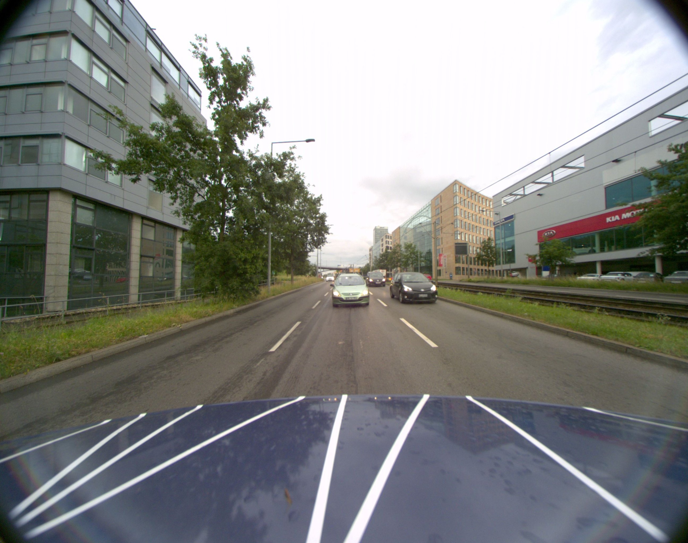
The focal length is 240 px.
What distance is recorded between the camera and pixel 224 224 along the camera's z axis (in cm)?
1240

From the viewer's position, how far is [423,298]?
37.0ft

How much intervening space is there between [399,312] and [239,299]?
7.32m

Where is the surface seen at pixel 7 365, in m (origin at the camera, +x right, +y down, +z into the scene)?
(-5.09, 1.37, 3.64)

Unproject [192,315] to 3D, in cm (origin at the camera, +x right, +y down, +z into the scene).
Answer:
(-528, 144, 837)

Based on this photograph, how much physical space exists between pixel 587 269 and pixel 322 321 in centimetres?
5913

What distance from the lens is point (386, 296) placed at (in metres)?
16.1

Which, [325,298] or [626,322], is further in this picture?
[325,298]

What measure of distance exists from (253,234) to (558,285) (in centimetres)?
3180

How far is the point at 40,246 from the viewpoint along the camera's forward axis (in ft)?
49.7

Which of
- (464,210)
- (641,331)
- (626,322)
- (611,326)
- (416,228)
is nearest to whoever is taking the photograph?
(641,331)

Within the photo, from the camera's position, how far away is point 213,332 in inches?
286

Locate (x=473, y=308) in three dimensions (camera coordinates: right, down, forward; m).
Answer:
(5.09, 1.37, 9.57)

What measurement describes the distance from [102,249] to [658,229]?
136ft

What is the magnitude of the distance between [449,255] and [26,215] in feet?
258

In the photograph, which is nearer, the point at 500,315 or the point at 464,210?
the point at 500,315

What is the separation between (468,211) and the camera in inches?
2885

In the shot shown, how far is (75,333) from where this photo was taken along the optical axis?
22.6 feet

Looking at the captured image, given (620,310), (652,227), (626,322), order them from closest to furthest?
1. (626,322)
2. (620,310)
3. (652,227)

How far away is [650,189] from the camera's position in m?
18.3

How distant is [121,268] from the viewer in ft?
62.9

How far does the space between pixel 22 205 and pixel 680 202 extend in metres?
45.7

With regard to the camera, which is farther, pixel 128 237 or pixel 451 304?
pixel 128 237
